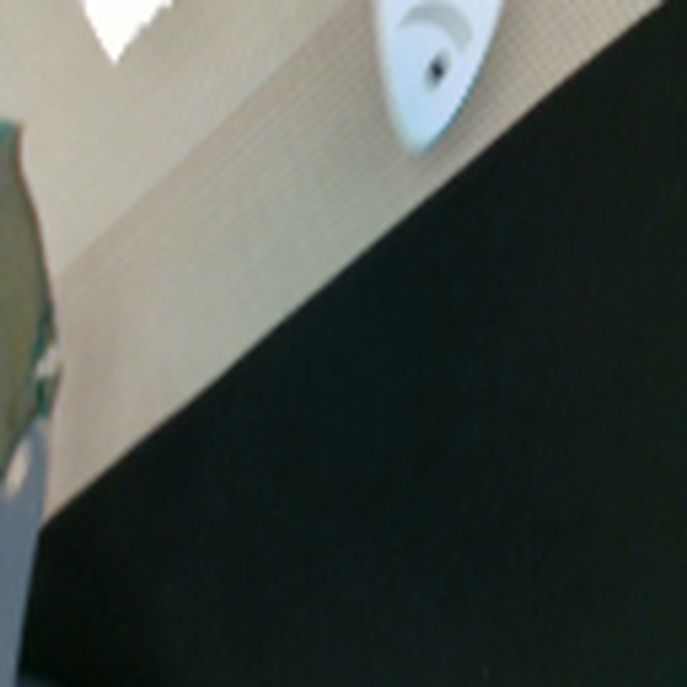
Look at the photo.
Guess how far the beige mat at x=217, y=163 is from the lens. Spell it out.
one hundred seventy-six millimetres
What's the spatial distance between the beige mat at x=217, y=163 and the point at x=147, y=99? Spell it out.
twenty-one millimetres
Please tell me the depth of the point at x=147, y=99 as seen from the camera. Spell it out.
one hundred seventy-two millimetres
